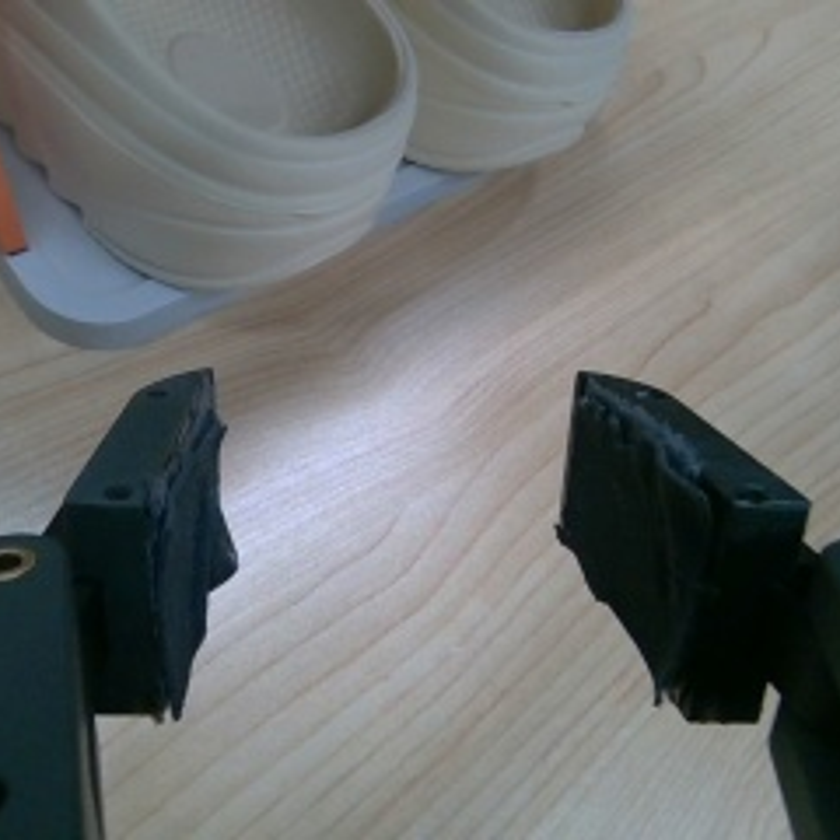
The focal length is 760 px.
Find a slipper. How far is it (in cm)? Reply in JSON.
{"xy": [208, 113], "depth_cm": 16.2}
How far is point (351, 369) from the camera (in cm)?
21.8
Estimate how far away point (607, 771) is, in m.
0.18
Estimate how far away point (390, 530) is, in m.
0.20
